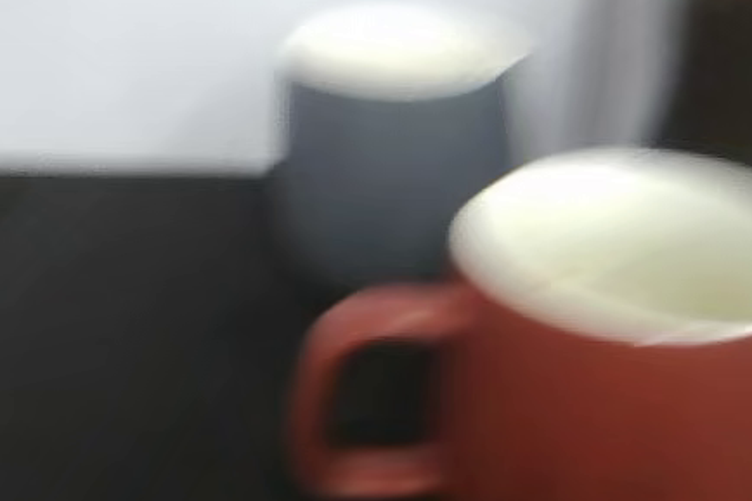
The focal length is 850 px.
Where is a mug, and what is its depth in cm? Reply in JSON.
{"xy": [395, 84], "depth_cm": 26.3}
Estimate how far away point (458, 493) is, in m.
0.21
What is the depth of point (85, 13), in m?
0.36
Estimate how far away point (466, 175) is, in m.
0.28
